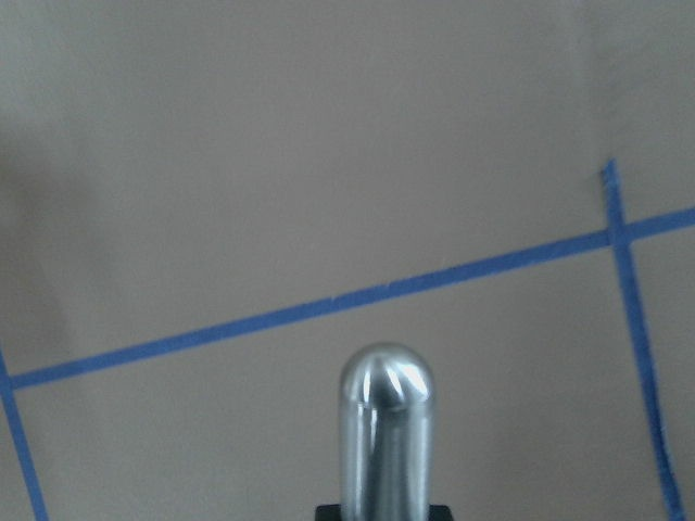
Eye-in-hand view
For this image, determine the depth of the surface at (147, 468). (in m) 0.331 meters
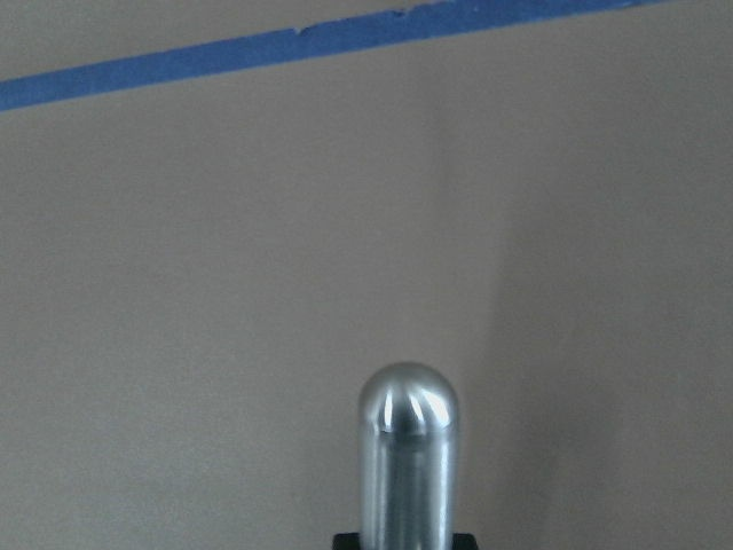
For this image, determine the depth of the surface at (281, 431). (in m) 0.197 meters
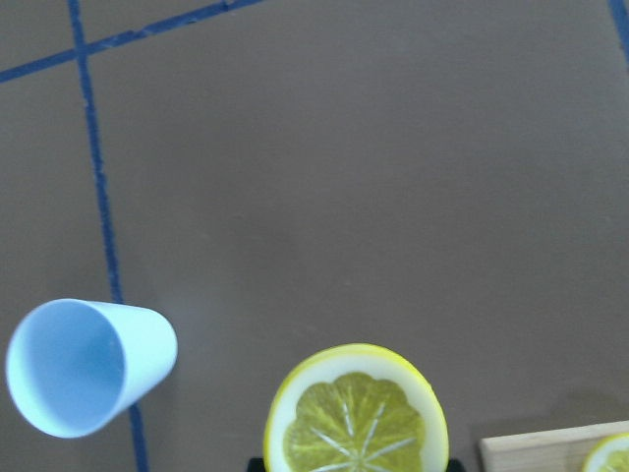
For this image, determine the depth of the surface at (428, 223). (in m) 0.313 meters
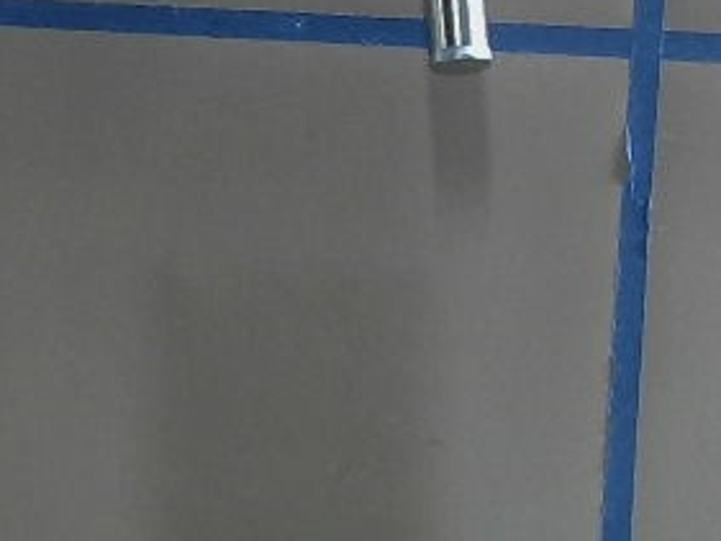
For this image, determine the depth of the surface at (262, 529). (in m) 0.412 meters
